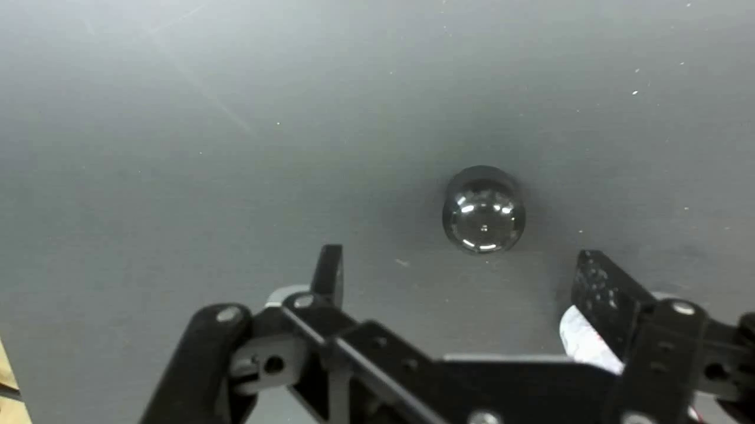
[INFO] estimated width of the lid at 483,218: 0.051 metres
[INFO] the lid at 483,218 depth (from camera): 0.265 metres
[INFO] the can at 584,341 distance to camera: 0.291 metres
